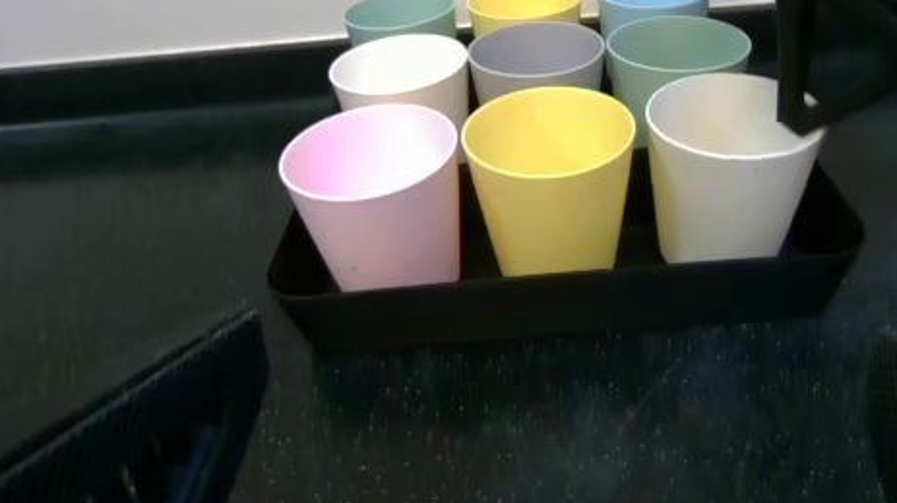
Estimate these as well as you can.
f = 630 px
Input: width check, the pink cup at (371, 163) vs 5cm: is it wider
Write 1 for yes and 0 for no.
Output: 1
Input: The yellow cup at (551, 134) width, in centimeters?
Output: 6.2cm
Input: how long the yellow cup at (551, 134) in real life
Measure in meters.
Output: 0.087m
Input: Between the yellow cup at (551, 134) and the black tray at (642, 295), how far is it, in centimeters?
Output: 8.6cm
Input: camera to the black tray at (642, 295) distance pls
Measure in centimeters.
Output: 27.2cm
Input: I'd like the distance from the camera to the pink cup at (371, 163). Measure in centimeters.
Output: 30.1cm
